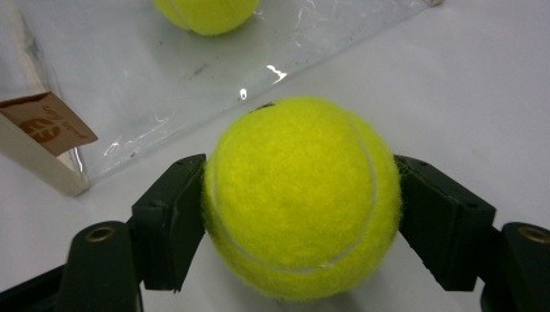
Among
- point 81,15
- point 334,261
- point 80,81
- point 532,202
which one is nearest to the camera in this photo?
point 334,261

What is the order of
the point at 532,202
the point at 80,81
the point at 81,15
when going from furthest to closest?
the point at 81,15, the point at 80,81, the point at 532,202

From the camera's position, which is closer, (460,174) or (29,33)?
(460,174)

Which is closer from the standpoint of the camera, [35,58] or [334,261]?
[334,261]

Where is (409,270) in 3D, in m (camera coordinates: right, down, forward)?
(0.057, 0.048, 0.118)

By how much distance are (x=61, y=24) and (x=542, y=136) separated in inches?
11.74

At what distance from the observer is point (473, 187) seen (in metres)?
0.132

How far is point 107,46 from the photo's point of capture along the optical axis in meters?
0.184

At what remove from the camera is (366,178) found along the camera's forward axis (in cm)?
6.0

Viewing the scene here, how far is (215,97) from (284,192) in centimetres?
11.7

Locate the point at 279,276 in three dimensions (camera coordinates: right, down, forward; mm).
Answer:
(1, 27, 64)

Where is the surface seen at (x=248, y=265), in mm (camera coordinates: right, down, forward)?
(-6, 26, 66)

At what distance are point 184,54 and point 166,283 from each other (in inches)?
5.81

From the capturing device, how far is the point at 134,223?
6.6 cm

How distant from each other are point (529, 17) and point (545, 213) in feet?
0.418

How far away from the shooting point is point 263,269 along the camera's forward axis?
2.53 inches

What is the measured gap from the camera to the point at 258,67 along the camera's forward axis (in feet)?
0.556

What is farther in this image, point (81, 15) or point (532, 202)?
point (81, 15)

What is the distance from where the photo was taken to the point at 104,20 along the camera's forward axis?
0.194m

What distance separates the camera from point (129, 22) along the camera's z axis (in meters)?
0.192

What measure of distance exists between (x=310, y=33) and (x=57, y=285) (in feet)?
0.570

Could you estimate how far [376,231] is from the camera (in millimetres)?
64
